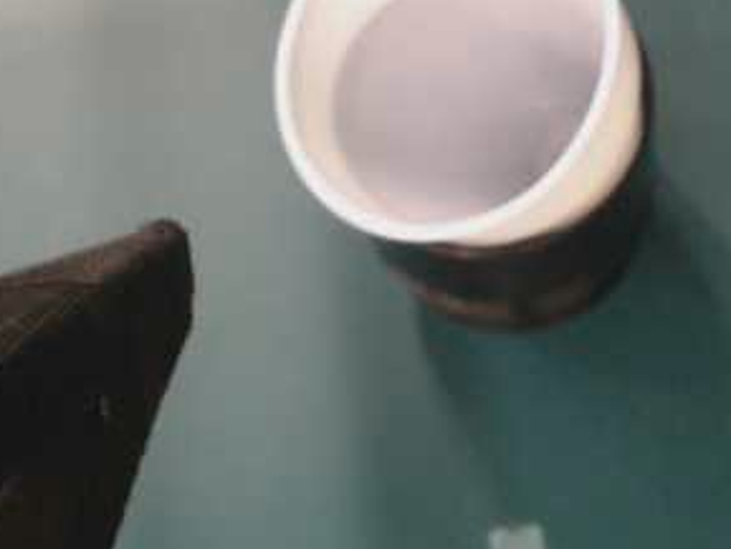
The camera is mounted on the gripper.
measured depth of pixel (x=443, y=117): 38 centimetres.
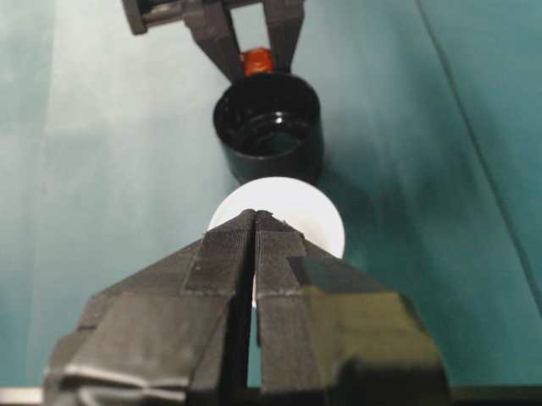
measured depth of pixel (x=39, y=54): 51 centimetres.
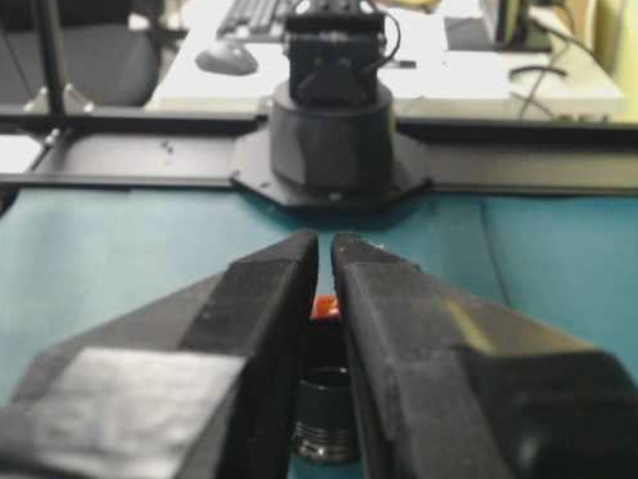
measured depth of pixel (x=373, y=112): 69 centimetres.
